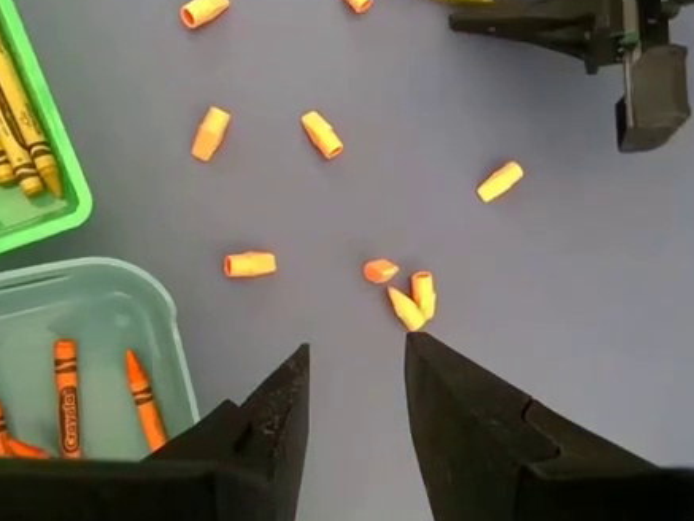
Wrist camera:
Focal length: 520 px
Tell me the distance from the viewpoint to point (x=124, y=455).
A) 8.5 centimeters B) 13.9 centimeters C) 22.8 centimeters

C

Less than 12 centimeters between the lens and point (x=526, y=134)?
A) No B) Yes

A

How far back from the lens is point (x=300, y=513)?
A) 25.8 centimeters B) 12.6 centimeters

A

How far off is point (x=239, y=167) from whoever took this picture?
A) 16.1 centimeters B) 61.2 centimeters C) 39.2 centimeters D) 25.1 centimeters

D

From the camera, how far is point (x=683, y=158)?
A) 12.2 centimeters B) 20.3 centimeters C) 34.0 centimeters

C

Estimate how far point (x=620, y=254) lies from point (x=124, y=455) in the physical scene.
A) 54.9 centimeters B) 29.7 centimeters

B

